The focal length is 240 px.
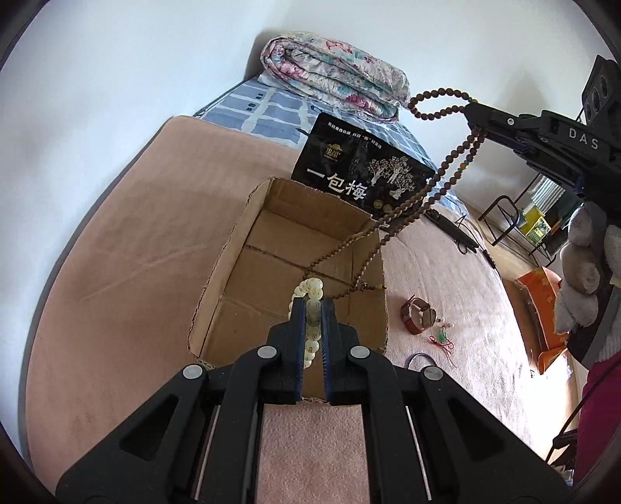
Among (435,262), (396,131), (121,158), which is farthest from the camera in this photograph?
(396,131)

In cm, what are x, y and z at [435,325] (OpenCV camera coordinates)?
(20.6, 13.6, 34.4)

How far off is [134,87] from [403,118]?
165.7 centimetres

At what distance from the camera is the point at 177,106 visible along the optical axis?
409 millimetres

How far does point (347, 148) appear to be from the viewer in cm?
36.6

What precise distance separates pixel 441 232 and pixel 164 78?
719 millimetres

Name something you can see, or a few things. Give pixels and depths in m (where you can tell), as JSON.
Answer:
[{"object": "pale cream bead bracelet", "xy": [309, 292]}, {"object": "brown necklace", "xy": [444, 190]}, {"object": "black snack bag", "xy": [365, 171], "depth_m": 0.388}, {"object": "orange bag", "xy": [543, 310]}, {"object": "small red-and-green cord charm", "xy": [441, 337]}, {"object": "open cardboard box", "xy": [233, 240], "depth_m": 0.243}]

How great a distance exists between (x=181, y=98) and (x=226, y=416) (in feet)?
1.931

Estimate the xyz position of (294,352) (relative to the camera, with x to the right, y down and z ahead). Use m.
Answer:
(-0.006, 0.038, 0.079)

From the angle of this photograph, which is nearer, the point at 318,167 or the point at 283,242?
the point at 283,242

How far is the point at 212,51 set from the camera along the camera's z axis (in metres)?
0.427

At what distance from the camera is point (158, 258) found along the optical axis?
0.796 ft

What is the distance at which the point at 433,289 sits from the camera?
0.398 m

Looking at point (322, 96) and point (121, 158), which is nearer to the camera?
point (121, 158)

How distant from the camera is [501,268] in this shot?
142.3 centimetres

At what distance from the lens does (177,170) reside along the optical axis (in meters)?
0.342

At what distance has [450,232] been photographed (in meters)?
0.566

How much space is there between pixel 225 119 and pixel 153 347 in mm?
563
